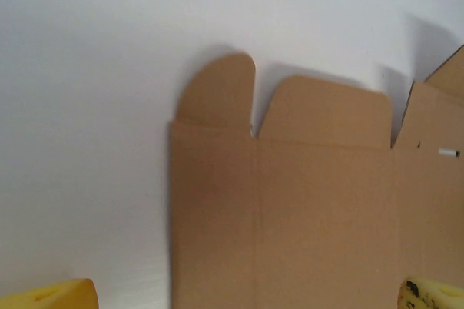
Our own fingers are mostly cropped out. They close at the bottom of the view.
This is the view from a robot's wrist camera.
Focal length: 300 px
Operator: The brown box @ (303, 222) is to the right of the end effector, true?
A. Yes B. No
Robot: A. Yes
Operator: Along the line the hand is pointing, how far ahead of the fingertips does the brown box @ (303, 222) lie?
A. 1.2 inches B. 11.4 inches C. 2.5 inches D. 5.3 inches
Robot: C. 2.5 inches
